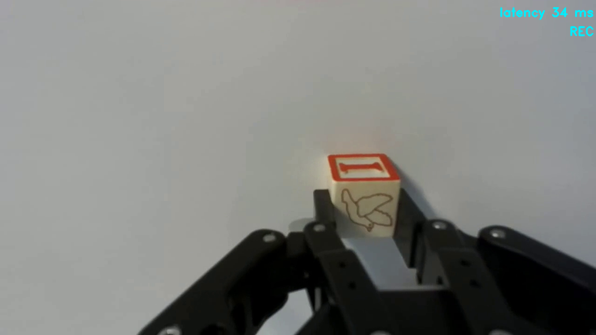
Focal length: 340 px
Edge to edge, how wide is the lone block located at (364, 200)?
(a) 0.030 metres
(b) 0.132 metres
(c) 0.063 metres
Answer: a
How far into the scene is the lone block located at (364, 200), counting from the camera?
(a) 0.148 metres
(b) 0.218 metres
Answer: a
